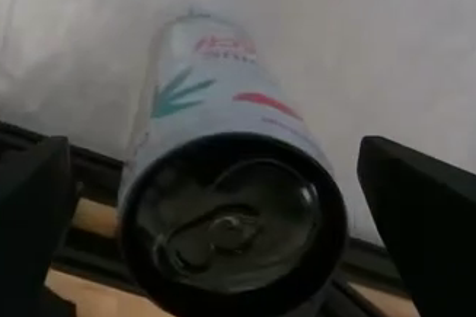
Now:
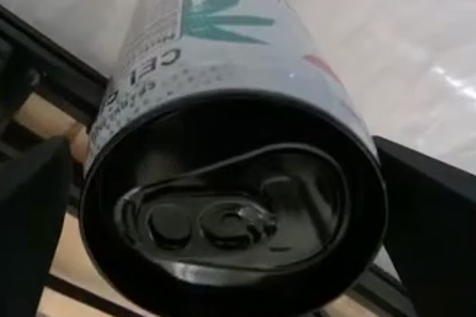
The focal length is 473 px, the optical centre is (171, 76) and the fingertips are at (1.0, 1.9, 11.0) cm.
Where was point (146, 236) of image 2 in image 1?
[179, 268]
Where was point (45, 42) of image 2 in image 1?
[82, 153]
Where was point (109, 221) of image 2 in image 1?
[151, 267]
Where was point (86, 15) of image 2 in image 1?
[106, 121]
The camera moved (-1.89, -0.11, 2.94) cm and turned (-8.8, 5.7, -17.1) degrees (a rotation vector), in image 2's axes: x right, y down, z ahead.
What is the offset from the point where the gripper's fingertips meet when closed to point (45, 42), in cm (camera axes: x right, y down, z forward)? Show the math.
Match in image 1: (82, 153)
Lens distortion: small
Without the rotation = (82, 153) rotated by (8.8, -5.7, 17.1) degrees = (25, 45)
Parallax in x = 25 − 45 = -20 px
Pixels from centre = 25 − 171 = -146 px
Depth = (focal length × move right − pixels from centre × move ahead) / parallax = (473 × (-1.89) − (-146) × 2.94) / (-20) = (-893.97 − (-429.24)) / (-20) = -464.73 / (-20) = 23.2 cm
Right of the camera = (x − centre x) × depth / focal length = (45 − 171) × 23.2 / 473 = -6.2 cm
Down from the camera = (y − centre y) × depth / focal length = (42 − 76) × 23.2 / 473 = -1.7 cm
Offset = (right, down, depth) − fingertips = (-6.2, -1.7, 23.2) − (1.0, 1.9, 11.0) = (-7.2, -3.6, 12.2) cm
Between the fingers? no
